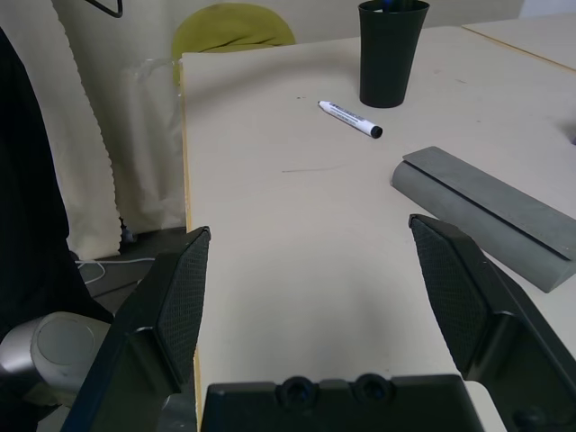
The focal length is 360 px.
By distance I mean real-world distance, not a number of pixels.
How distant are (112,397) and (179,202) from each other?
1.37m

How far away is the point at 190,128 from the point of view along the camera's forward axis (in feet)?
1.52

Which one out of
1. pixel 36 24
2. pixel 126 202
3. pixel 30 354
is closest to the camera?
pixel 30 354

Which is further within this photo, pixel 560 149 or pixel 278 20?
pixel 278 20

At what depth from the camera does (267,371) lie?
0.21 metres

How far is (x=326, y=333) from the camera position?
0.23 meters

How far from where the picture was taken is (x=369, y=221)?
31.1cm

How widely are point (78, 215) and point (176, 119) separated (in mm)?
487

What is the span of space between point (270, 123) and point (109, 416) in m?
0.42

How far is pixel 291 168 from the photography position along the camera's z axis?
379 millimetres

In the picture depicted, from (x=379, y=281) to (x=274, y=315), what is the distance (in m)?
0.08

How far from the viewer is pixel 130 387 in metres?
0.08

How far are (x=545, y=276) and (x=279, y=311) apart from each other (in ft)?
0.61

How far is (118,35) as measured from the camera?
3.296 ft

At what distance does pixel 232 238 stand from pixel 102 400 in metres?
0.24

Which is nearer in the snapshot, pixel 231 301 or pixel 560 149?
pixel 231 301

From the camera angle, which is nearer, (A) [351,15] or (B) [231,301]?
(B) [231,301]

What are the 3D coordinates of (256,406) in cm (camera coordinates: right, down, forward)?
(-0.5, 3.3, 6.0)

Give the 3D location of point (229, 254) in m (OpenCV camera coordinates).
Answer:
(-0.043, 0.031, 0.288)

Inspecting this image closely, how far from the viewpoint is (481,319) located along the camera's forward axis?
8.1 cm

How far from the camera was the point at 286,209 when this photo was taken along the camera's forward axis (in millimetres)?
327

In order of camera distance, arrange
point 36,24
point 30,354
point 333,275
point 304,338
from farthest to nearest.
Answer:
point 36,24, point 30,354, point 333,275, point 304,338

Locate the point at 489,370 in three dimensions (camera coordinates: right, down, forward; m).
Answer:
(0.051, 0.038, 0.086)
